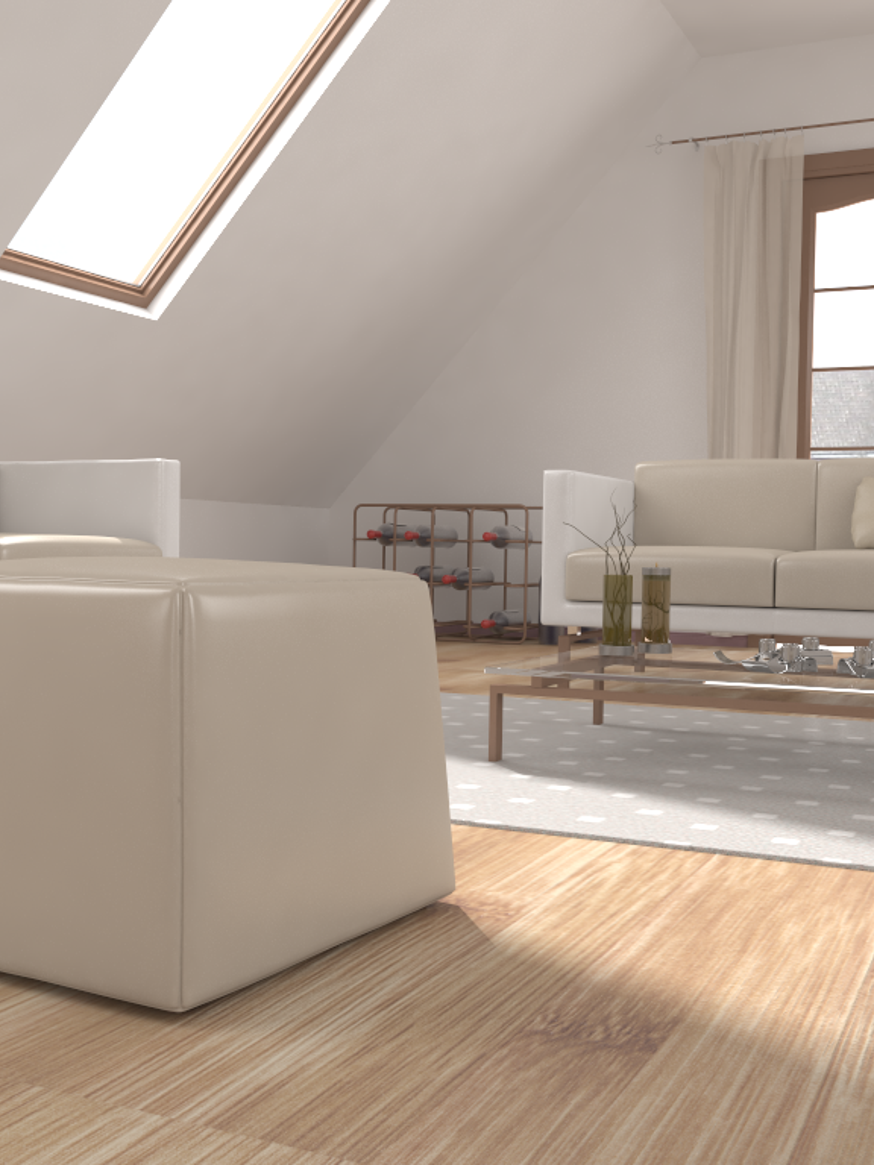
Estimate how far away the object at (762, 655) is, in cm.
268.4
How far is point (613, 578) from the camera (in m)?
2.796
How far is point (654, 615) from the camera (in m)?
2.898
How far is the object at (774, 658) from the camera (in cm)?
252.4
